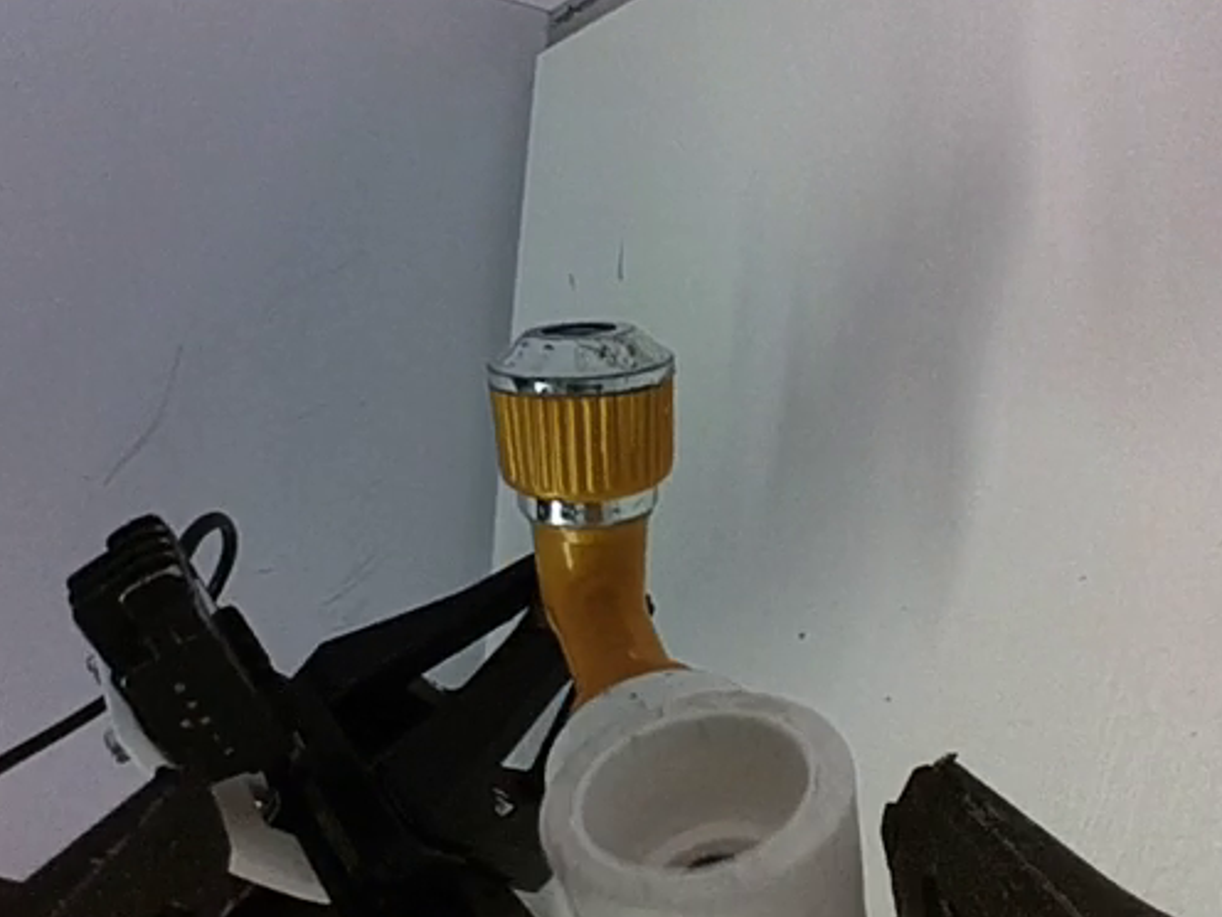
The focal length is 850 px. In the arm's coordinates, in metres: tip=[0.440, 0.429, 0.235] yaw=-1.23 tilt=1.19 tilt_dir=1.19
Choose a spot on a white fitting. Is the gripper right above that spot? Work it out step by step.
White fitting: at (703, 797)
Spot straight below the gripper: (783, 780)
Error right in the picture ≈ -0.011 m
Error up in the picture ≈ -0.004 m
Picture right, in the arm's axes = (cos(yaw), sin(yaw)) = (cos(-1.23), sin(-1.23)) = (0.334, -0.942)
Picture up, in the arm's axes = (-sin(yaw), cos(yaw)) = (0.942, 0.334)
Move = error right * picture right + error up * picture up = -0.011 * (0.334, -0.942) + (-0.004) * (0.942, 0.334) = (-0.007, 0.009) m
New position = tip + move = (0.440, 0.429) + (-0.007, 0.009) = (0.433, 0.438) m
Length of the move = sqrt((-0.007)^2 + 0.009^2) = 0.011 m
Lined up (within 0.02 m)? 0.011 < 0.02, so yes
